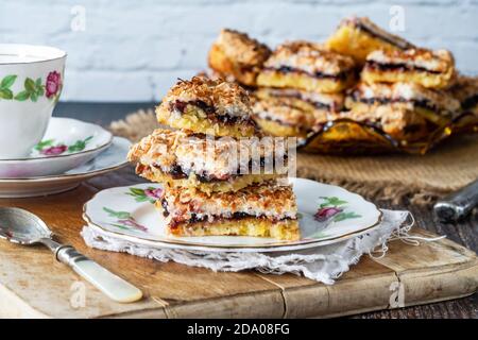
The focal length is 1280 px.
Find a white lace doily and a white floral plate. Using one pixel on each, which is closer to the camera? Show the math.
White lace doily: at (272, 264), depth ≈ 68.8 cm
White floral plate: at (312, 208), depth ≈ 77.8 cm
Compare the depths: 68.8 < 77.8
Answer: white lace doily
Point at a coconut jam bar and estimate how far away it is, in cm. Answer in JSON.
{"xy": [205, 160], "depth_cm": 72.6}
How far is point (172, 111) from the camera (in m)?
0.75
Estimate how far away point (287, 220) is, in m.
0.72
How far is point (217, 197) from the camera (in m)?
0.73
